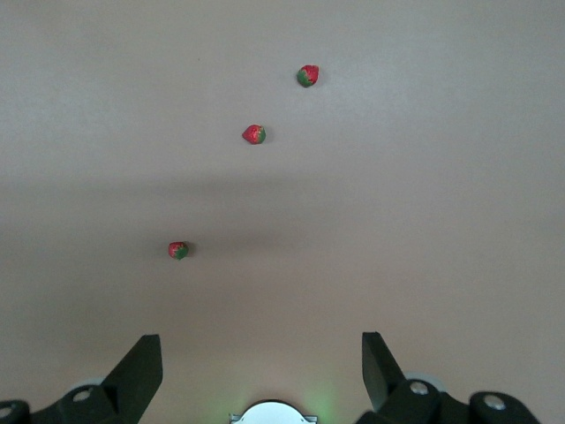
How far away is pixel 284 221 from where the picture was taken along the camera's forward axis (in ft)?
2.020

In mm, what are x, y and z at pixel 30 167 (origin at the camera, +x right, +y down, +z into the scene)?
(-461, -83, 613)

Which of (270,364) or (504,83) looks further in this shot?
(270,364)

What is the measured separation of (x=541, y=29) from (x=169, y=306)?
0.788 meters

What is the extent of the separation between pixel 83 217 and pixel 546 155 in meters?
0.822

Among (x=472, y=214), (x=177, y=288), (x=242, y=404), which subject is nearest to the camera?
(x=472, y=214)

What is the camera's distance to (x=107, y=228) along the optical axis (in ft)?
2.082

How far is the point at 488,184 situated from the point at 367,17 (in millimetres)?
342

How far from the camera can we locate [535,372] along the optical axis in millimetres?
667

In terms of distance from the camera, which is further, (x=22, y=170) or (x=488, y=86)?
(x=22, y=170)

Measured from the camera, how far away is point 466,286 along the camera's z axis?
630mm

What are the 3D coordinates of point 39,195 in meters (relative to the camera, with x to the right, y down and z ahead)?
(-0.453, -0.033, 0.625)

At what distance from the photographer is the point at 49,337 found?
27.40 inches

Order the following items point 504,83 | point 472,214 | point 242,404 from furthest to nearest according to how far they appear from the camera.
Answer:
point 242,404
point 472,214
point 504,83

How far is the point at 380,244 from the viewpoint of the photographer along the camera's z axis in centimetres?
61.8

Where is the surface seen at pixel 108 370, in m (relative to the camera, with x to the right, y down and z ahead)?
(-0.371, 0.330, 0.710)

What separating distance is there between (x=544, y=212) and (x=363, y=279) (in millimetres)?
333

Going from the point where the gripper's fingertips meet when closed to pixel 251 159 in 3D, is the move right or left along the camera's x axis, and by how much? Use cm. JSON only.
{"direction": "left", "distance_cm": 4.7}

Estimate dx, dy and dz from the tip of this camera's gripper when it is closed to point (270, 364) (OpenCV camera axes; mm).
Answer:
(-18, 246, 527)

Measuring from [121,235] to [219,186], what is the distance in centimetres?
21.2

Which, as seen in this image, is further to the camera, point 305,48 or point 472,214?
point 472,214

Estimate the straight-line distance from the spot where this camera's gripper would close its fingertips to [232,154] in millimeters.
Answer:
464

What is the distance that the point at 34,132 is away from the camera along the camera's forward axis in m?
0.597

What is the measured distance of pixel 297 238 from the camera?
2.041ft

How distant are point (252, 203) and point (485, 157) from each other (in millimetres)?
407

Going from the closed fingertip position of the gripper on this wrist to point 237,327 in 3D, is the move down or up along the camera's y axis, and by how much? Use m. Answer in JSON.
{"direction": "down", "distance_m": 0.165}

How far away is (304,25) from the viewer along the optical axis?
0.536 metres
